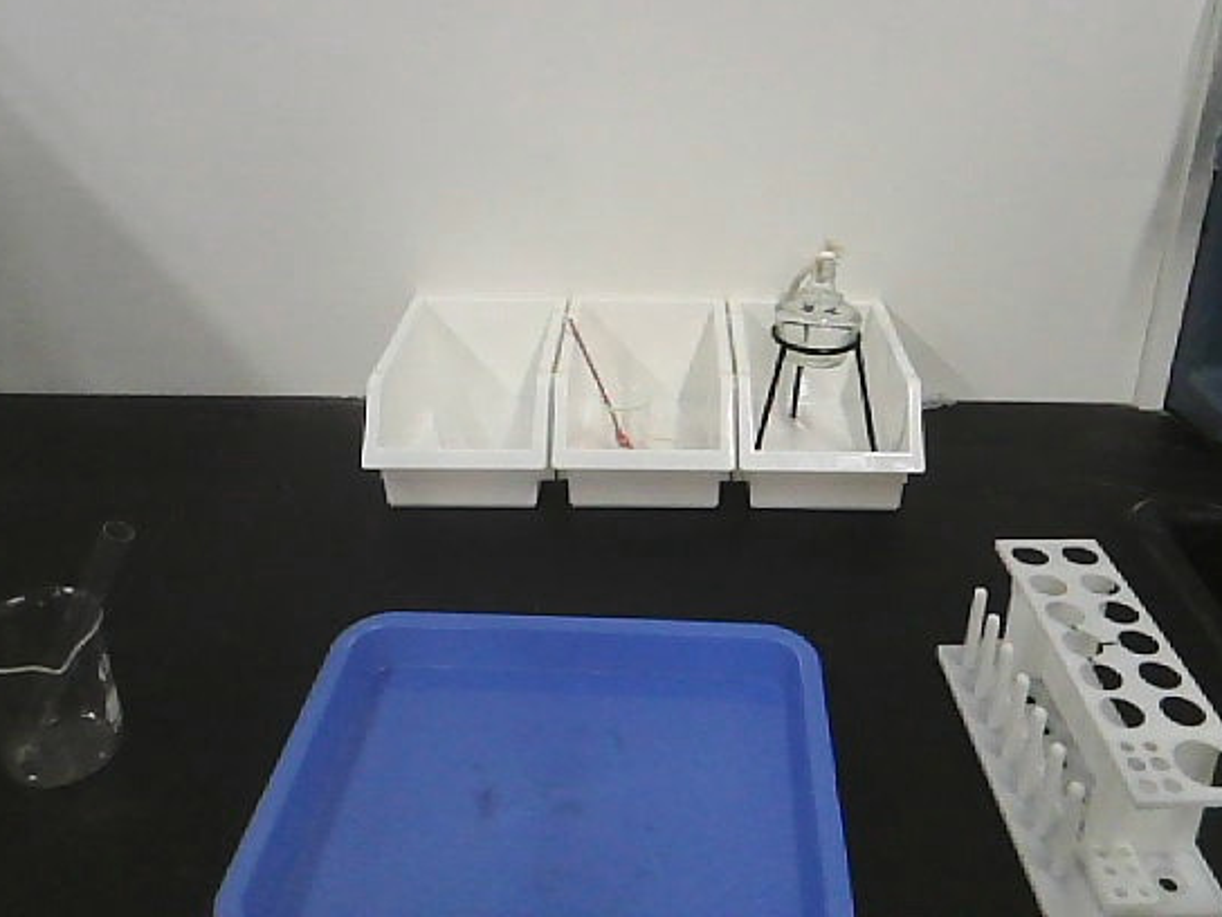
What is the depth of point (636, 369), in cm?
112.4
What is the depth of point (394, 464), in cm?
92.4
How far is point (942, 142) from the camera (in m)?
1.036
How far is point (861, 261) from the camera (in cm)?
108.3
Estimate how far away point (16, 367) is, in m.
1.147
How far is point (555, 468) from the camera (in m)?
0.932
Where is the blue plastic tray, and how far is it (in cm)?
(430, 733), 72.6 cm
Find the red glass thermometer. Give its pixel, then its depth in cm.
(618, 430), 104.6 cm
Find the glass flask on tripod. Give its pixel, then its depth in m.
(818, 324), 1.005 m
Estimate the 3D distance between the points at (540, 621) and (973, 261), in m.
0.572
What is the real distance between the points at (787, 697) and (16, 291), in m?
0.870
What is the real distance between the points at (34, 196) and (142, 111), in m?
0.142
